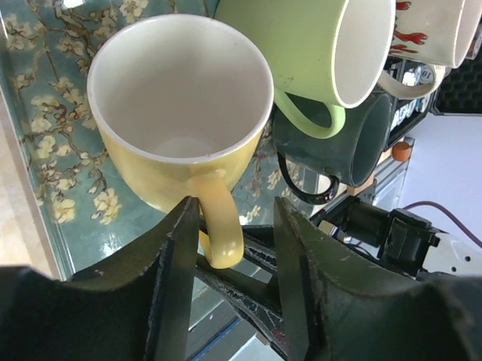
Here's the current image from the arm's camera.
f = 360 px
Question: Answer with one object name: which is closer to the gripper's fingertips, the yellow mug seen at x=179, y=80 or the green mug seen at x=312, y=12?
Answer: The yellow mug

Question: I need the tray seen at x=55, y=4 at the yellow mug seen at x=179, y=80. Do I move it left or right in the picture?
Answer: Right

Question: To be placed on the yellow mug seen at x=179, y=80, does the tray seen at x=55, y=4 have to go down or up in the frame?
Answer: Down

